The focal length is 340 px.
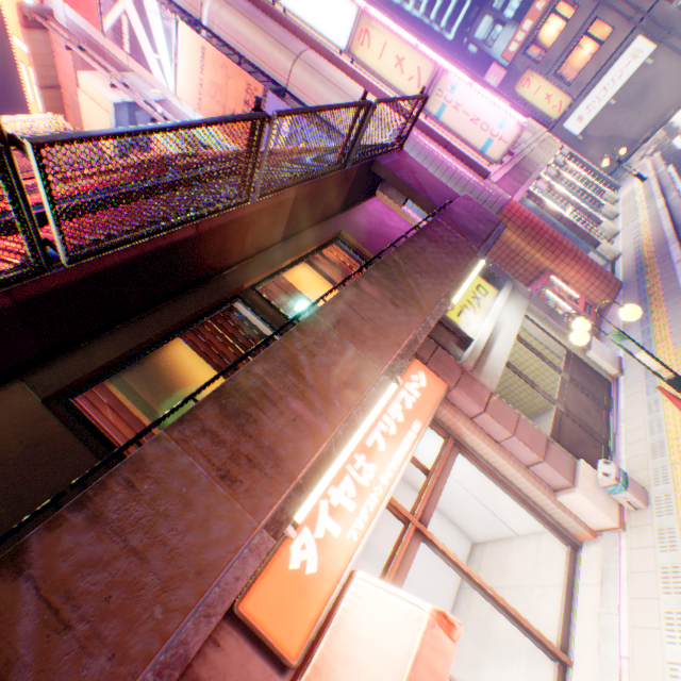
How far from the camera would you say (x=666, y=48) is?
22.9 m

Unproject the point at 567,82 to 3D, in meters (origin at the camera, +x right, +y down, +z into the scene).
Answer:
(17.98, -20.43, 26.95)

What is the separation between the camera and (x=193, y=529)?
2.38 metres

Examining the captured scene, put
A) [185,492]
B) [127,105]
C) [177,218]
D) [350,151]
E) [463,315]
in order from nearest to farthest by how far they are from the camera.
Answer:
[185,492] < [177,218] < [350,151] < [463,315] < [127,105]

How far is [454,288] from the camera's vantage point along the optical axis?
549 centimetres

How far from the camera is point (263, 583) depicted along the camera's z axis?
3.20 metres

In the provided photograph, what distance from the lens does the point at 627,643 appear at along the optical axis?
4.09 m

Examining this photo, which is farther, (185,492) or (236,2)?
(236,2)

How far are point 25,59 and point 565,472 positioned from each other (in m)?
33.2

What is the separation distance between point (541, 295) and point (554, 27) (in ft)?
96.6

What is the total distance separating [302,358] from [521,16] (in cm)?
6510

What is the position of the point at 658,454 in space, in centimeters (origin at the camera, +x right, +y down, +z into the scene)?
(519, 187, 556)

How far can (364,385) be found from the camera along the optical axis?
3.67m

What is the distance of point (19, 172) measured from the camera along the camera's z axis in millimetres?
2533

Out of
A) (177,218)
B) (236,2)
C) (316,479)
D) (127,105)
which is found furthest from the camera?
(127,105)

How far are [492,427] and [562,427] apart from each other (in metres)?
1.80

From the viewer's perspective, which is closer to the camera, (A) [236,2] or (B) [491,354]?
(B) [491,354]

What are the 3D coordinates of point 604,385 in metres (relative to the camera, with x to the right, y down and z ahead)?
(5.96, 1.02, 7.68)

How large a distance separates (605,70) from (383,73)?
24.7 meters

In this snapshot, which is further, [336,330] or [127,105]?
[127,105]

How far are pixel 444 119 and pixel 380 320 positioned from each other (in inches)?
441

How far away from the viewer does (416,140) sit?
1165 centimetres

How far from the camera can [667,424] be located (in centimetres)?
582
